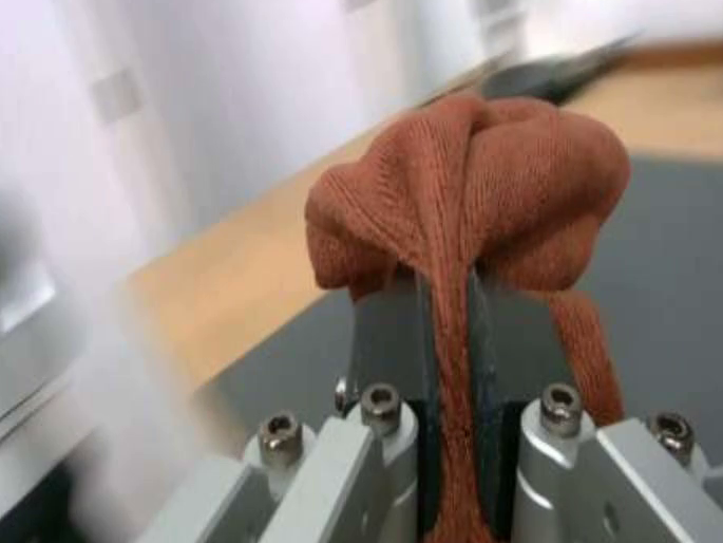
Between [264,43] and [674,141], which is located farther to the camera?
[264,43]

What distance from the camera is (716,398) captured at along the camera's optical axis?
244 millimetres

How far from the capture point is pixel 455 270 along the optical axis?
11.6 cm

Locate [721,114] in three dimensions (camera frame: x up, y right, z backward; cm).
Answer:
(11.5, 35.3, -47.5)

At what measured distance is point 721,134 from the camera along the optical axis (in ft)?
1.465

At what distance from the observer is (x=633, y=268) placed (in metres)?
0.343

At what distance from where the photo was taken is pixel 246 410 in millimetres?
374

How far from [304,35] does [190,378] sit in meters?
0.572

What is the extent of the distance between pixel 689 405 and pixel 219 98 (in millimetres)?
749

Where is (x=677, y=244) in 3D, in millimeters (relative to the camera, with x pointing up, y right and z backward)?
(14, 224, -347)

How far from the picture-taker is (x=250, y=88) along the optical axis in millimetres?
846

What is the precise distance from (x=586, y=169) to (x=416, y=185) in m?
0.051

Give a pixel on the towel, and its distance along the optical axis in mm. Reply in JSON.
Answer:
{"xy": [465, 192], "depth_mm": 128}

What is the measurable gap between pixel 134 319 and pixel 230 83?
369 mm

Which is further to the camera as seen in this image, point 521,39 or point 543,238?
point 521,39

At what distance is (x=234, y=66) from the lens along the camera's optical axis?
83.7 cm

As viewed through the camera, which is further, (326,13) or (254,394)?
(326,13)

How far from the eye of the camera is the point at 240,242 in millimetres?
653
